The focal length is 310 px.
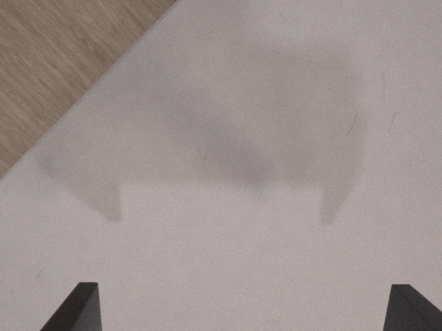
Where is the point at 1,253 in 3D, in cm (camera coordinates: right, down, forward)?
(-11.9, 4.8, 16.7)

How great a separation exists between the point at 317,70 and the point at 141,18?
0.766 m

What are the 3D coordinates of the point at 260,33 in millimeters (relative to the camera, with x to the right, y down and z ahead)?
(18, -61, 147)

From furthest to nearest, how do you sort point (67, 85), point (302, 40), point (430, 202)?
point (67, 85)
point (430, 202)
point (302, 40)

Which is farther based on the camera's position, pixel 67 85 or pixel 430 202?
pixel 67 85

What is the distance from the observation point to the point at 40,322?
177 millimetres

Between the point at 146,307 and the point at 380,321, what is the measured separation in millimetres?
137

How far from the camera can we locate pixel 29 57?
2.652 feet

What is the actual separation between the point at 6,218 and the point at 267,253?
140 mm

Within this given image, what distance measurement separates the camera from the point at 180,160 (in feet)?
0.522

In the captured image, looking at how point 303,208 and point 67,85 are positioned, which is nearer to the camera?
point 303,208

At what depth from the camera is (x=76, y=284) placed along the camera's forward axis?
0.566 feet

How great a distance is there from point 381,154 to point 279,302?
0.325 ft

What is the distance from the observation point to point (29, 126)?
0.848 meters

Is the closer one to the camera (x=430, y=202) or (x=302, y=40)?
(x=302, y=40)

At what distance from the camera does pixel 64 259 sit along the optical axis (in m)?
0.169

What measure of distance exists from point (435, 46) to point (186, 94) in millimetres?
119

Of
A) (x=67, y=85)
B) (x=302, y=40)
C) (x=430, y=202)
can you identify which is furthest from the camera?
(x=67, y=85)

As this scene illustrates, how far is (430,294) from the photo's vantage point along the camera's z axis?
0.182 metres

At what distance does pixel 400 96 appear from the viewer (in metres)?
0.156

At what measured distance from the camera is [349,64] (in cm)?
15.2

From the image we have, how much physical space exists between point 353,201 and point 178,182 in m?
0.093

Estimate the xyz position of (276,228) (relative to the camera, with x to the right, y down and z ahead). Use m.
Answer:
(0.030, 0.034, 0.169)
